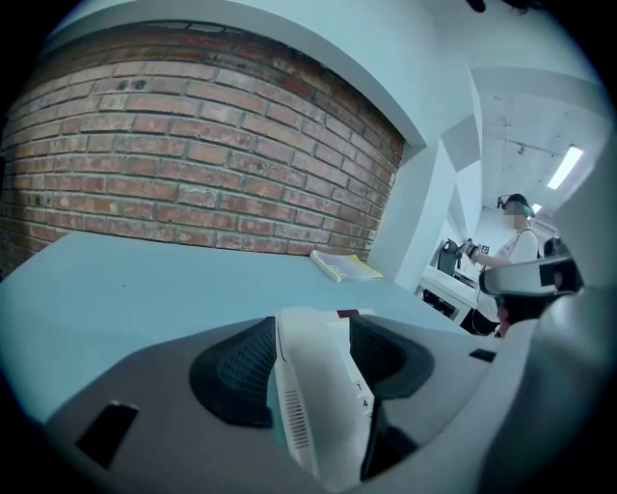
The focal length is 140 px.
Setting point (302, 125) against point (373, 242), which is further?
point (373, 242)

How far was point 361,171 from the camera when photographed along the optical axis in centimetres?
54.4

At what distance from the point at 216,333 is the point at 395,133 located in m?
0.90

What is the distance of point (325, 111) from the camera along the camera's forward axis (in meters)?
0.39

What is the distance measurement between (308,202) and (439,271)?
1.49 m

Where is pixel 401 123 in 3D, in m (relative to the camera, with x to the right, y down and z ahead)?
(0.380, -0.510, 0.443)

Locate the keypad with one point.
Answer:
(360,394)

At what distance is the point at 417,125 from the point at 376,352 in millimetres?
792

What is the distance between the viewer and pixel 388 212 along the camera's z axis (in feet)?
2.23

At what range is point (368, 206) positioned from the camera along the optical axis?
25.08 inches

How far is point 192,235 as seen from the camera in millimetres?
351

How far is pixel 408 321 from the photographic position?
0.33 meters

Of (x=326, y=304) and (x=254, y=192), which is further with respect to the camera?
(x=254, y=192)

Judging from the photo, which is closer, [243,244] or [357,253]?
[243,244]

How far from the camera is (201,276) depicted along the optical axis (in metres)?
0.27

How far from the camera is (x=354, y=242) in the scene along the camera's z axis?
678mm

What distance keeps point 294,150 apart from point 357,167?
26.8 cm

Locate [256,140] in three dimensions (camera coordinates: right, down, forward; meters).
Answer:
(-0.150, -0.296, 0.343)

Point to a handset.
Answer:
(308, 387)
